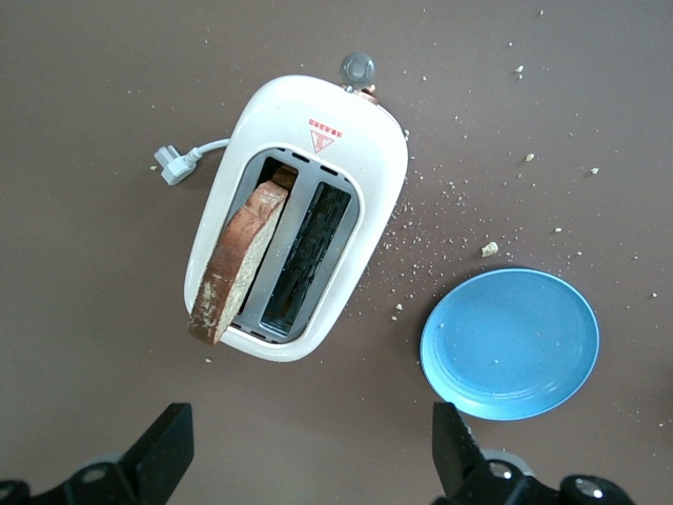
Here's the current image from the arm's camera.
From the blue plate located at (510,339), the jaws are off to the left as seen in the photo.
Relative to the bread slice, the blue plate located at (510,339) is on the right in the image.
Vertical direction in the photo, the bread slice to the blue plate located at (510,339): down.
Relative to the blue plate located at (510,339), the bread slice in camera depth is closer.
